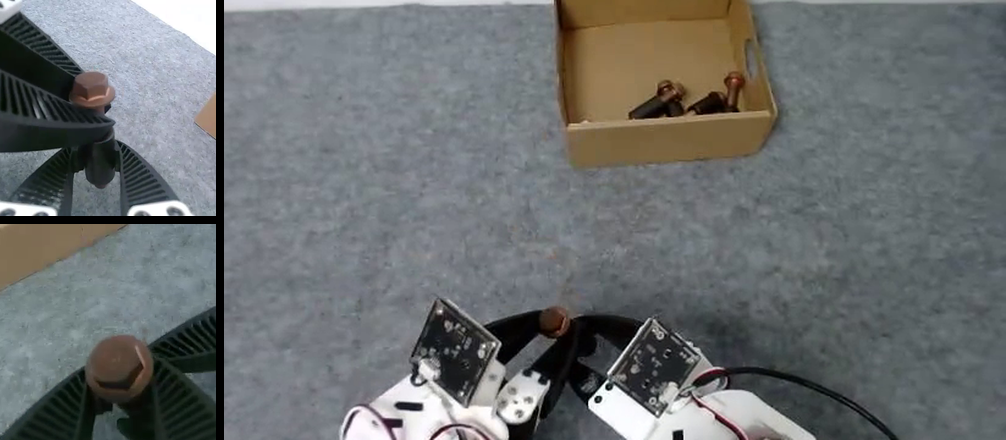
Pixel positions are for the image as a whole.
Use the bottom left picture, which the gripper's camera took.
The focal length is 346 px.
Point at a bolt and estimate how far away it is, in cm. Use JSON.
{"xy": [118, 364], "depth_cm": 11.5}
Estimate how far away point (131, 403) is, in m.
0.118
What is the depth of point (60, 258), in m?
0.354
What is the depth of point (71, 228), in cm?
34.5
